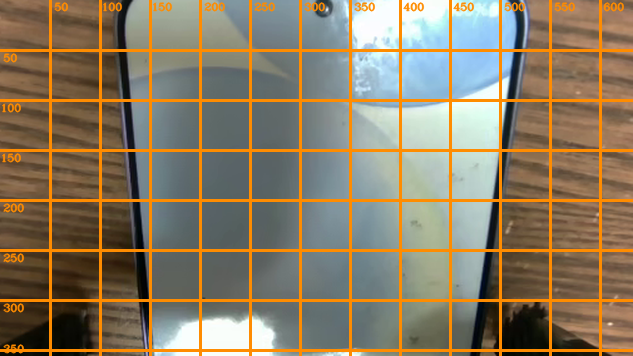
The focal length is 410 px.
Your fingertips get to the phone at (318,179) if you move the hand 9 millimeters to the right, 36 millimeters up and 9 millimeters forward.
